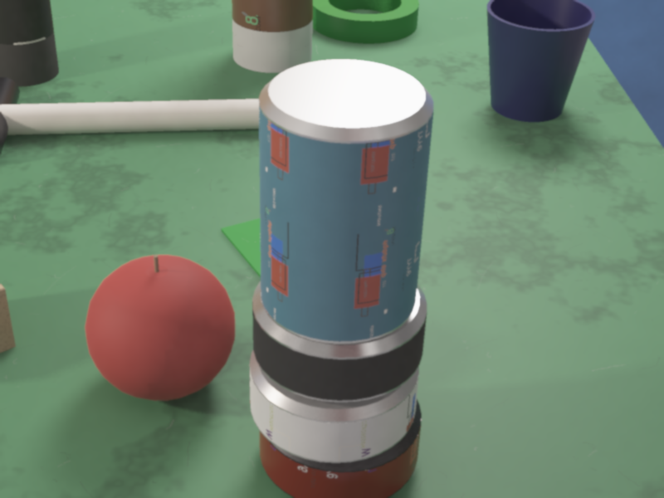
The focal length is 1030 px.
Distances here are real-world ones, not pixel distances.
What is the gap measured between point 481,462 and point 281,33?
516 millimetres

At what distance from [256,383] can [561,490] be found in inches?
6.79

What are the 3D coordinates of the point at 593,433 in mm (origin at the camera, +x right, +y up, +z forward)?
(146, -103, 574)

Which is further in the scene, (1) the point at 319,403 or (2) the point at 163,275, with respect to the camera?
(2) the point at 163,275

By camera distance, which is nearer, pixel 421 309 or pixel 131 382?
pixel 421 309

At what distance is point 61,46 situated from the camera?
1.000 meters

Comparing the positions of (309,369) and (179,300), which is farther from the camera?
(179,300)

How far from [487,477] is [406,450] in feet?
0.185

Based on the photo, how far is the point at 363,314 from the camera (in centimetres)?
45.3

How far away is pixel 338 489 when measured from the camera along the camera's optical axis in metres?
0.509

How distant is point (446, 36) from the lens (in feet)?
3.440

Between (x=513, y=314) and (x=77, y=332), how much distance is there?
0.276 meters

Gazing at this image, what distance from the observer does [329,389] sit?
476 mm

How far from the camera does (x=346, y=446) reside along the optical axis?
0.490 meters

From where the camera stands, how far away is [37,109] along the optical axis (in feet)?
2.728

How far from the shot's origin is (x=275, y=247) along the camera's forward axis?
449 mm

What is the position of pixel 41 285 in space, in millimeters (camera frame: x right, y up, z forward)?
(-191, -24, 674)
